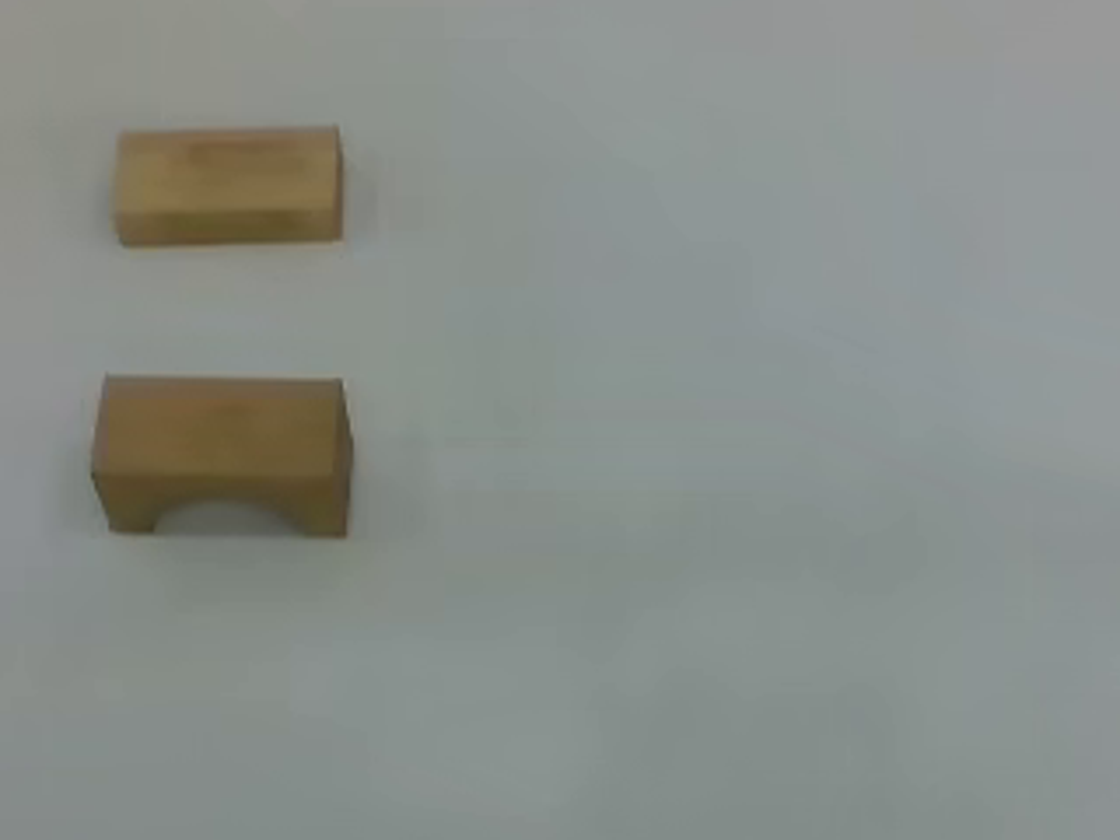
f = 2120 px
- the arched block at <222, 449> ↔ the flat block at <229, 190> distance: 9.9 cm
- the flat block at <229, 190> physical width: 3.2 cm
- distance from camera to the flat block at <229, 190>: 58.9 cm
